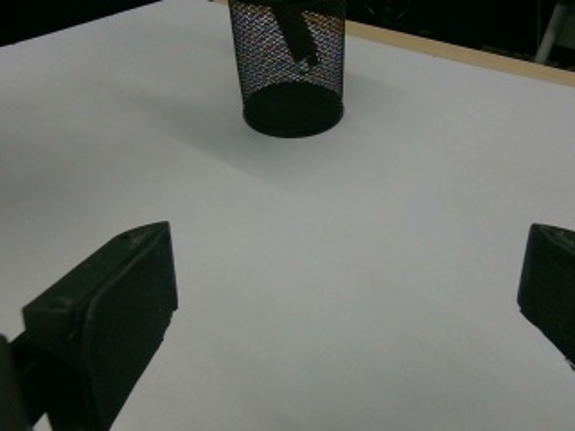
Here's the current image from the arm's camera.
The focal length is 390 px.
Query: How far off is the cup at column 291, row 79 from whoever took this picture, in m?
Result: Roughly 0.269 m.
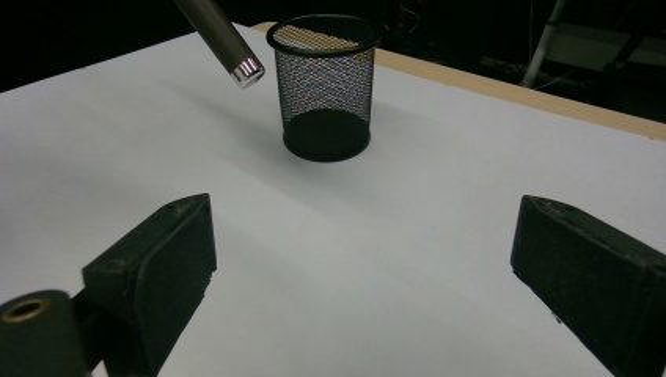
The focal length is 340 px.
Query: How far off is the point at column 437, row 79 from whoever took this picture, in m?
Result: Roughly 0.457 m.
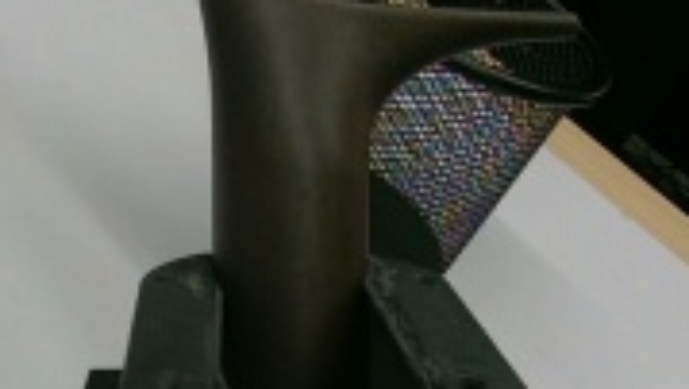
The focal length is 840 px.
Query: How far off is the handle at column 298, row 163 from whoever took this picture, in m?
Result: Roughly 0.083 m.
